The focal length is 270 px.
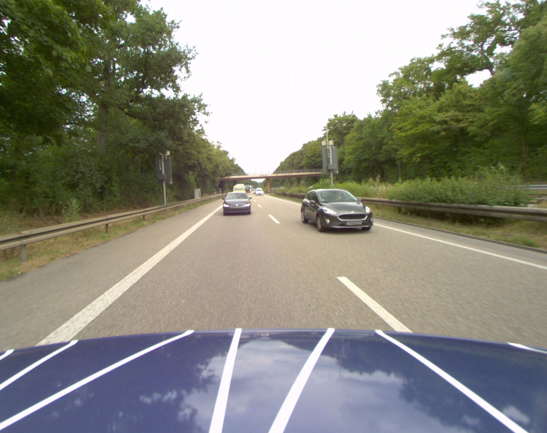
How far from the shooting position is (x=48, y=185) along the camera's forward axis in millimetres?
11690

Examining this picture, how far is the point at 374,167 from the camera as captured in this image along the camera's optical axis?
5644cm

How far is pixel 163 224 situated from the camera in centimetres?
1358

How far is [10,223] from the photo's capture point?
29.9ft

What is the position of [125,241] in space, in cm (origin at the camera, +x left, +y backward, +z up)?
(517, -898, -89)

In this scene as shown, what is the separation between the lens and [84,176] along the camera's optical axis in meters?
14.4

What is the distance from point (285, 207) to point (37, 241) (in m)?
17.1

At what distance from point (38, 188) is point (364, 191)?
54.7 ft

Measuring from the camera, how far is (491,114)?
26.7 m

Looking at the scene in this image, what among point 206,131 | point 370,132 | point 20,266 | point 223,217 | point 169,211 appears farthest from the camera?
point 370,132

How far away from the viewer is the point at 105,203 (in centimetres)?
1627

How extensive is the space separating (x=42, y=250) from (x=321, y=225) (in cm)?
977

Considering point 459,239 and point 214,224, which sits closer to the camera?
point 459,239

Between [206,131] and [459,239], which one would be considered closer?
[459,239]

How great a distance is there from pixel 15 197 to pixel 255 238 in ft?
33.5

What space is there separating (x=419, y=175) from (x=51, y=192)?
4185 cm

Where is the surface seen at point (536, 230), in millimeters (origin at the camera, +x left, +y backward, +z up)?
(-6314, -7630, -279)

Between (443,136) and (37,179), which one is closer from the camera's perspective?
(37,179)

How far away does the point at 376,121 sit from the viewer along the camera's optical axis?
141 feet

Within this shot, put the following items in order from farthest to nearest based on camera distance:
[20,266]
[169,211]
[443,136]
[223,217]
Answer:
[443,136], [169,211], [223,217], [20,266]

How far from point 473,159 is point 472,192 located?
1083 inches

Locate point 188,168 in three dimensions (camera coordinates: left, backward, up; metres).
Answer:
(11.22, -33.96, 6.18)

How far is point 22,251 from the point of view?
5.58 m
